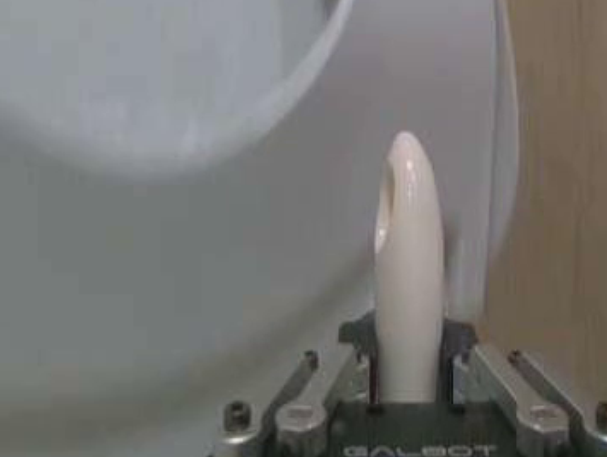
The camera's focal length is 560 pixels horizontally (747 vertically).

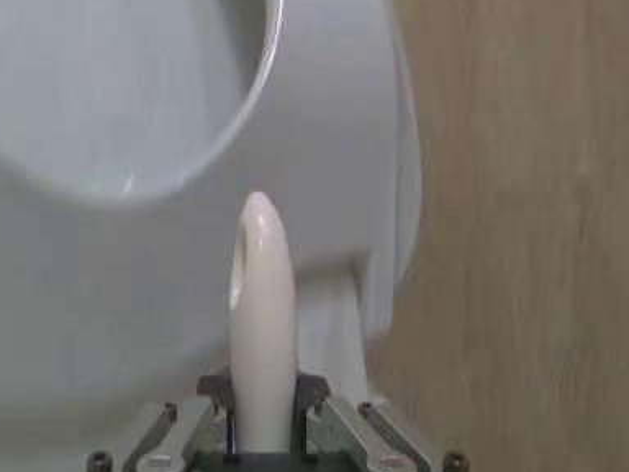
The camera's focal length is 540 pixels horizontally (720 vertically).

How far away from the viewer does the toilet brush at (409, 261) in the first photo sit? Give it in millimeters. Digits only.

176

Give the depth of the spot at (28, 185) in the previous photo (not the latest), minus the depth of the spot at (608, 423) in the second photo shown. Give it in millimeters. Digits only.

-372

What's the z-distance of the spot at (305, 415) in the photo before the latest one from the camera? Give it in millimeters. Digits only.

133

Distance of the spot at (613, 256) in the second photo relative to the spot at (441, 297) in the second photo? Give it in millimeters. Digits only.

192

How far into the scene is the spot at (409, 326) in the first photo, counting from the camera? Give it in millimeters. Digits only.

174

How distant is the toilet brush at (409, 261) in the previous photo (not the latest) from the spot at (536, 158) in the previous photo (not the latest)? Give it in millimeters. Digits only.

515

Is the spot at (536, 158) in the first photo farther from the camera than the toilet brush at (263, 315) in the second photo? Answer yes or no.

yes

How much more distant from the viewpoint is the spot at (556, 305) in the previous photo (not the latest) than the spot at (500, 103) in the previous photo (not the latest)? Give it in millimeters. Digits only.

338

